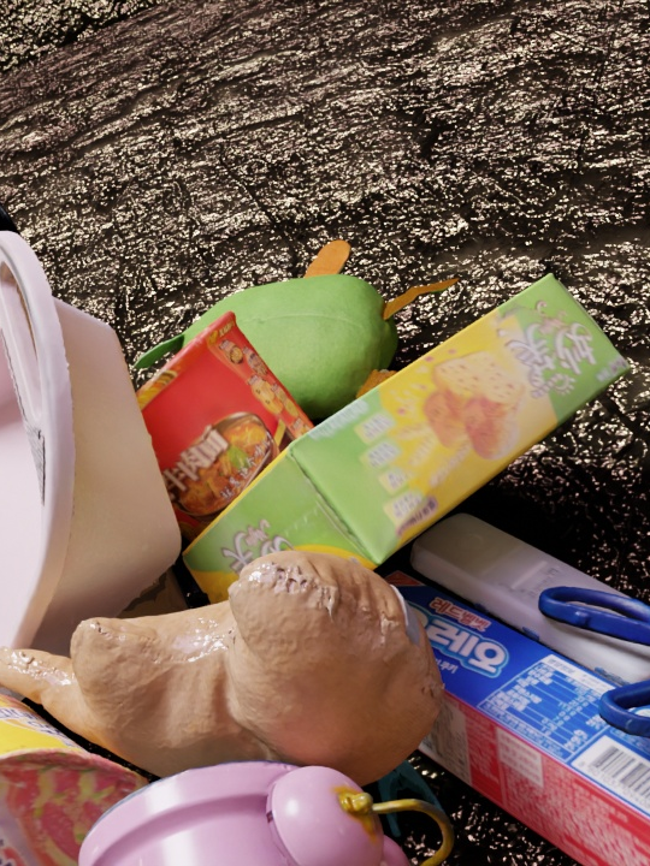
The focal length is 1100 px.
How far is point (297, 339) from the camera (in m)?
0.790
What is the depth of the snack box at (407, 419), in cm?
59.4
